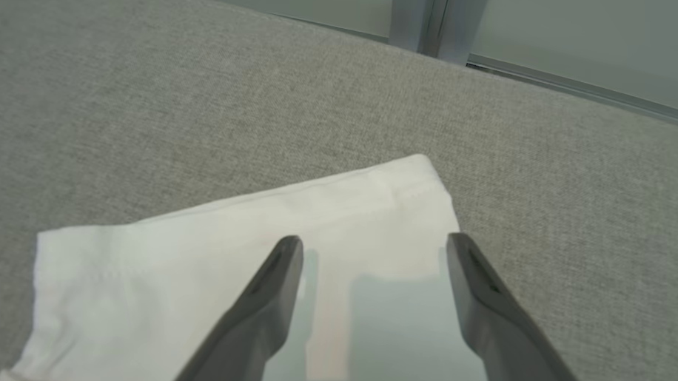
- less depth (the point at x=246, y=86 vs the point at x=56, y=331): point at x=56, y=331
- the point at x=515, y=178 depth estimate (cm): 15.4
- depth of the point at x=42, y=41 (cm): 18.8
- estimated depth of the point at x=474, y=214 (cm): 14.6
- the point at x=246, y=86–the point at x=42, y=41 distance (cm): 10.8
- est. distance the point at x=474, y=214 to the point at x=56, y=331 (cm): 16.1
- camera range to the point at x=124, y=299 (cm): 13.3
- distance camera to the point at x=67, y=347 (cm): 12.6
